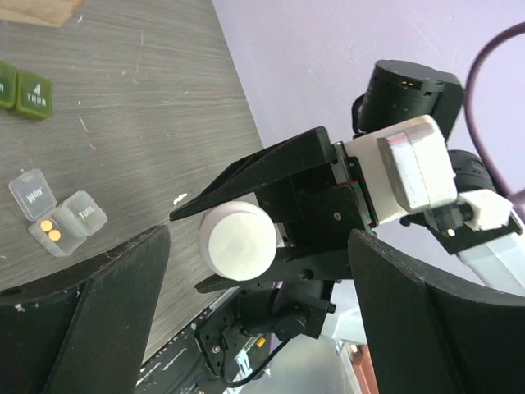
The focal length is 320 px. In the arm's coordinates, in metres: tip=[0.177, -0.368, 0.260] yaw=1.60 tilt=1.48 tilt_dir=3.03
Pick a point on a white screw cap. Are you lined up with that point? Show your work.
White screw cap: at (238, 234)
Going straight down, the gripper lands at: (21, 297)
Error right in the image: about 0.018 m
Error up in the image: about 0.014 m
Image right, in the arm's axes = (cos(yaw), sin(yaw)) = (cos(1.60), sin(1.60)) = (-0.029, 1.000)
Image up, in the arm's axes = (-sin(yaw), cos(yaw)) = (-1.000, -0.029)
Move = error right * image right + error up * image up = 0.018 * (-0.029, 1.000) + 0.014 * (-1.000, -0.029) = (-0.015, 0.018) m
Target = tip + move = (0.177, -0.368) + (-0.015, 0.018) = (0.162, -0.350) m
Distance to move = sqrt((-0.015)^2 + 0.018^2) = 0.023 m
Lined up (within 0.02 m)? 0.023 >= 0.02, so no
